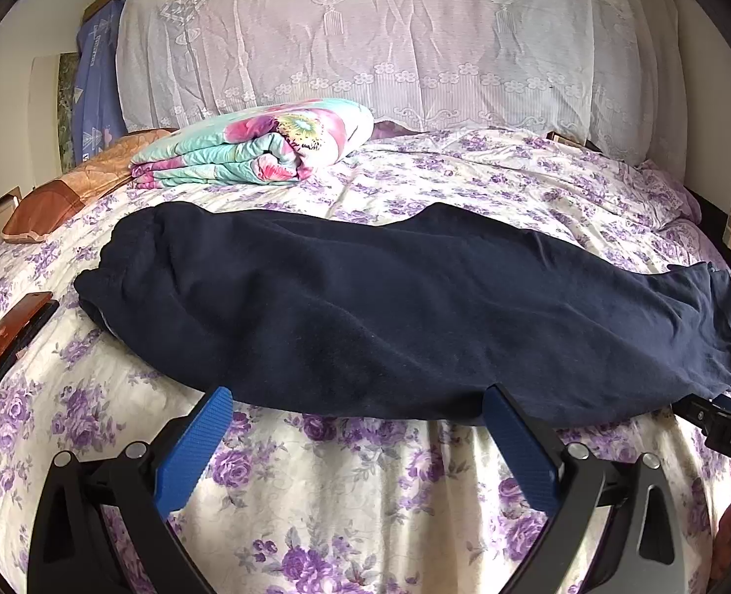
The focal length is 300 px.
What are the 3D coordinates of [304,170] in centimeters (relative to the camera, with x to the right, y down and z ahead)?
(-9.1, -19.1, 42.2)

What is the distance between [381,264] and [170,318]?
0.477 feet

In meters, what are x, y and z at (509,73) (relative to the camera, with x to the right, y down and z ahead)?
(0.360, -0.553, 0.533)

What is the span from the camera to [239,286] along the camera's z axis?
0.18 m

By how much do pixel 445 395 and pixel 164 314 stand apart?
0.511ft

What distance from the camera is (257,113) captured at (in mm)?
486

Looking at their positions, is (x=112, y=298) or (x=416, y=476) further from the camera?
(x=112, y=298)

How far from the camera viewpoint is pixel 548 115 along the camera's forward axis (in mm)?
558

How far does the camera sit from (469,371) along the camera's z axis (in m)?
0.14

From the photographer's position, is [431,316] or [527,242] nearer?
[431,316]

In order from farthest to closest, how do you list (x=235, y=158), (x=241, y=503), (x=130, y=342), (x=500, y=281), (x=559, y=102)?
(x=559, y=102) → (x=235, y=158) → (x=500, y=281) → (x=130, y=342) → (x=241, y=503)

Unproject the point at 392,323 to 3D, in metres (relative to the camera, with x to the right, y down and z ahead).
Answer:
(0.015, 0.015, 0.170)

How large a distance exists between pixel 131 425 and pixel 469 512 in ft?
0.54

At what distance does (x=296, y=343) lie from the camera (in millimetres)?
142

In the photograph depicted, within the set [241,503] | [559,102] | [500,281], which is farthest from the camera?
[559,102]

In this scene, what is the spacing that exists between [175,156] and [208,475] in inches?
22.13

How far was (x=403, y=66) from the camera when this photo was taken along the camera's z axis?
0.61 meters

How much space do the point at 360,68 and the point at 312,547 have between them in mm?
885

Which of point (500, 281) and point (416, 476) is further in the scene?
point (500, 281)

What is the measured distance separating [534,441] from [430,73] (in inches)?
32.44

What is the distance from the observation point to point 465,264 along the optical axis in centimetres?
23.1

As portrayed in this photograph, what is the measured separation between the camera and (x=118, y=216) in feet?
1.12

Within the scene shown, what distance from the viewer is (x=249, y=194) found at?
1.269 feet
